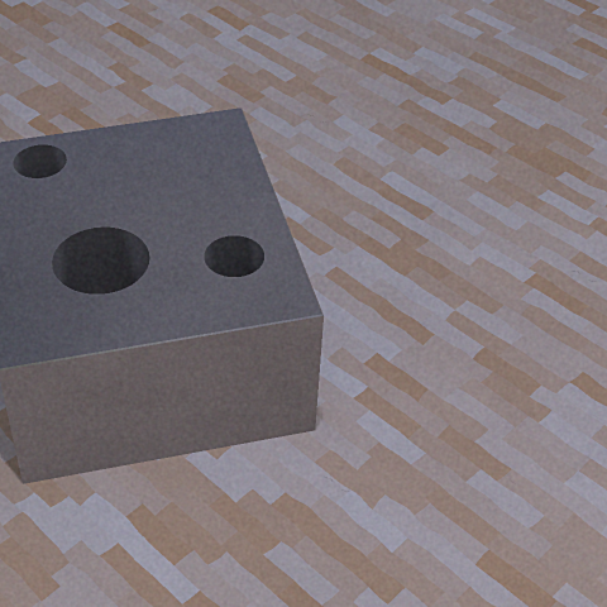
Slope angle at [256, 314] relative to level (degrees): 0°
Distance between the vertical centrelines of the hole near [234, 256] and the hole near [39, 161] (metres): 0.092 metres
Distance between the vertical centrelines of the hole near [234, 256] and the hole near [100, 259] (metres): 0.047 metres
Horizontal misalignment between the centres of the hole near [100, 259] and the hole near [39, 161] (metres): 0.062 metres
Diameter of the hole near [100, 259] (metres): 0.035 metres
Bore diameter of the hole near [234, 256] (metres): 0.021 metres
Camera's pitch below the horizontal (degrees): 45°
